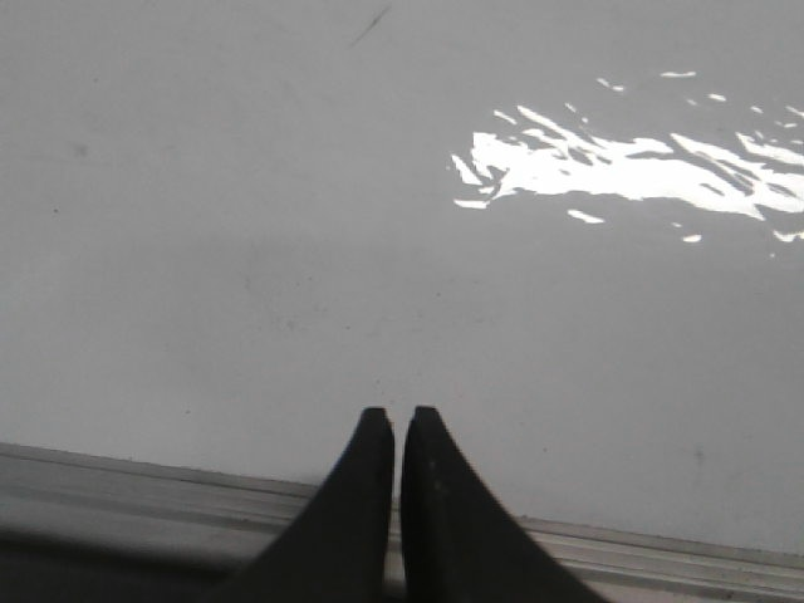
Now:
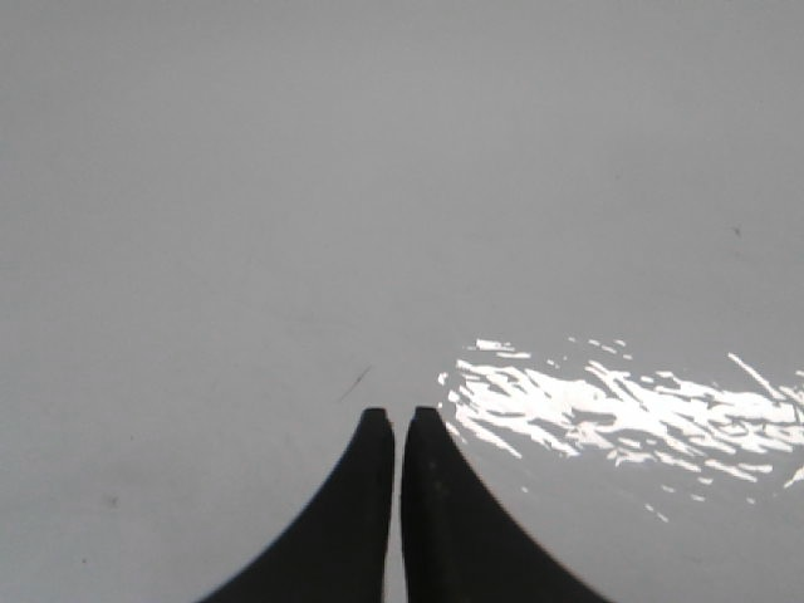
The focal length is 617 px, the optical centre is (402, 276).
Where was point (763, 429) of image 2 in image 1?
out of view
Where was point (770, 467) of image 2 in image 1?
out of view
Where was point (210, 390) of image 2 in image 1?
[186, 24]
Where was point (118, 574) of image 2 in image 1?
[97, 227]
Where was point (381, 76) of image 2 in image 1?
out of view
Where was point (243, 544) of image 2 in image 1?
[239, 200]
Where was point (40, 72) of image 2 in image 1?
out of view
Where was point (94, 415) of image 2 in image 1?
[46, 50]
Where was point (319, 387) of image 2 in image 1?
[325, 25]
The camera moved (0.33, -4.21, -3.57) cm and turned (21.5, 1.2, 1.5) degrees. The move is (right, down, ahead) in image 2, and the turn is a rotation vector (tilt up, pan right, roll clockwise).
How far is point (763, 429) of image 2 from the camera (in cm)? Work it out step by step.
In image 1: out of view, so can't triangulate
Depth by eye ≈ 21.6 cm
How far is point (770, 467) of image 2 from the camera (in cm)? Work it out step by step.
In image 1: out of view, so can't triangulate
Depth by eye ≈ 20.9 cm
